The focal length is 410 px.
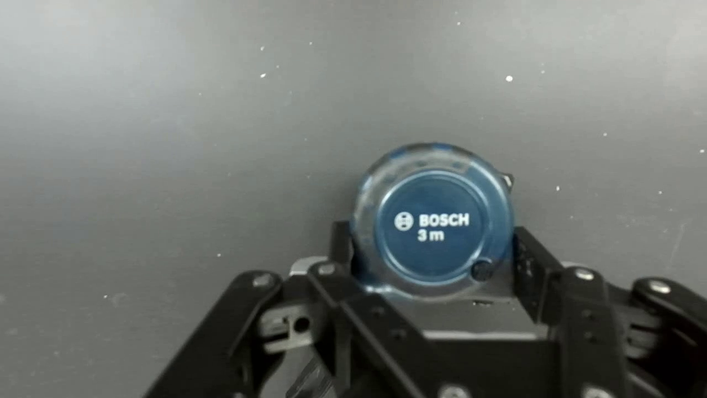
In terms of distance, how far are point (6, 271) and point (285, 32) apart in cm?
20.0

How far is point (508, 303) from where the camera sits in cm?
21.3

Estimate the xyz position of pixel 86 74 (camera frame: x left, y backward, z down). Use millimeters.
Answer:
(138, -207, -65)

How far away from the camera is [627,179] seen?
202mm

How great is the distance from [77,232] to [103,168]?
0.126ft

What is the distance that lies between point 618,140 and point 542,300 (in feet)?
0.378

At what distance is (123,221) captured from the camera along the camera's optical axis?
0.709 feet

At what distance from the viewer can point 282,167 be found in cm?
20.9

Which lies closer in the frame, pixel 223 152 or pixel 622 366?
pixel 622 366

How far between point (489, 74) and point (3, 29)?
0.245 m

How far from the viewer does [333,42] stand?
200 millimetres

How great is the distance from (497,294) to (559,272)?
3.1cm

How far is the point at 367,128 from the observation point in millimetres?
204

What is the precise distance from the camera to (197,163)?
0.210 meters

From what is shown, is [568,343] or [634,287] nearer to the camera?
[568,343]

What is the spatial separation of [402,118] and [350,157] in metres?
0.033

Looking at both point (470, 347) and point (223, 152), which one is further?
point (223, 152)

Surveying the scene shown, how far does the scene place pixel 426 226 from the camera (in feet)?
0.483

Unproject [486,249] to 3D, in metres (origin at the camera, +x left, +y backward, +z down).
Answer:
(-0.047, -0.147, 0.018)

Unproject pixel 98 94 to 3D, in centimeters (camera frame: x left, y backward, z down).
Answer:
(13.2, -20.8, -5.4)

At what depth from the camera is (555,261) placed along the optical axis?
0.436 feet

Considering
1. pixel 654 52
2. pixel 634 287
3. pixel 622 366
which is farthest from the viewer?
pixel 654 52

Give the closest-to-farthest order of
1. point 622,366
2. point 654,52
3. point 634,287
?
1. point 622,366
2. point 634,287
3. point 654,52
